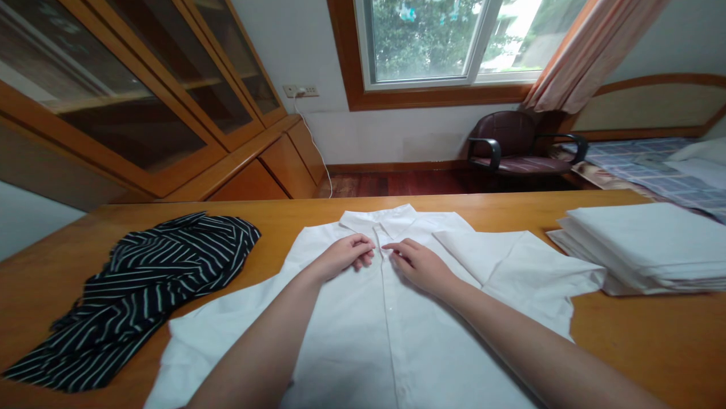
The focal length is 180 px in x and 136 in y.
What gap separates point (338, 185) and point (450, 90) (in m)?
1.298

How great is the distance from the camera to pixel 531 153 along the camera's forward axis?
133.5 cm

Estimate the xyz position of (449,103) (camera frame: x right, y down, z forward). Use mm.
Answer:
(638, -997, 1272)

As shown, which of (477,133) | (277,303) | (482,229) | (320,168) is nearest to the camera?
(277,303)

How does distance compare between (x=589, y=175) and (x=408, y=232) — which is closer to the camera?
(x=408, y=232)

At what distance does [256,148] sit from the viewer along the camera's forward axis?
3.155 ft

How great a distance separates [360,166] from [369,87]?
0.827 metres

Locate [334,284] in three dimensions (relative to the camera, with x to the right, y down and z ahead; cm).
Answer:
(-5.3, 20.3, 34.7)

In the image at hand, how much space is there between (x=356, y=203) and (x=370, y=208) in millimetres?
55

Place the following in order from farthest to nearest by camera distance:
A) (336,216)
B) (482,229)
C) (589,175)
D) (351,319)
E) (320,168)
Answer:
(320,168)
(589,175)
(336,216)
(482,229)
(351,319)

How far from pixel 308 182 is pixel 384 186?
66.3 cm

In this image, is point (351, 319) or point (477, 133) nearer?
point (351, 319)

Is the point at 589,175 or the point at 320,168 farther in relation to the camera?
the point at 320,168

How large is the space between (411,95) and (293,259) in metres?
1.548

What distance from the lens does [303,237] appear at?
1.367ft

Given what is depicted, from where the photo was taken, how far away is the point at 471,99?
1.230 meters

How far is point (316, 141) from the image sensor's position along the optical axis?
1590 millimetres

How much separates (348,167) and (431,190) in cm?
87.9

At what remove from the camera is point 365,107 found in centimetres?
134.4

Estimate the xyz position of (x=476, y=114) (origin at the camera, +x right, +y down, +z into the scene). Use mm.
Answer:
(871, -912, 1296)

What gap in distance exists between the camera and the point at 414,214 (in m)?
0.447

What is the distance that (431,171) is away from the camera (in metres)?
1.676

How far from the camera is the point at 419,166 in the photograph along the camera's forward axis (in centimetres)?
170.0
